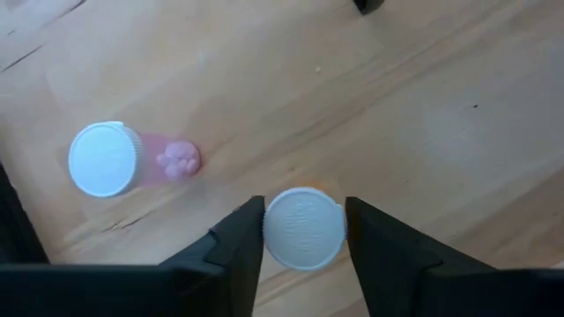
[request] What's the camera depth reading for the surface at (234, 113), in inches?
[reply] 6.2 inches
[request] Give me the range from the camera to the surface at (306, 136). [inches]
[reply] 6.0 inches
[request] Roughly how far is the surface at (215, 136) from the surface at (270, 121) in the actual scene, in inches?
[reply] 1.3 inches
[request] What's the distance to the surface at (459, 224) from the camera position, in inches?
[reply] 5.7 inches
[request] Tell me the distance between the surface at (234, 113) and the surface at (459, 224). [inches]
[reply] 5.2 inches
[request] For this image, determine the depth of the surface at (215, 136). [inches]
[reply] 6.3 inches
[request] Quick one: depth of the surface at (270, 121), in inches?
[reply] 6.1 inches
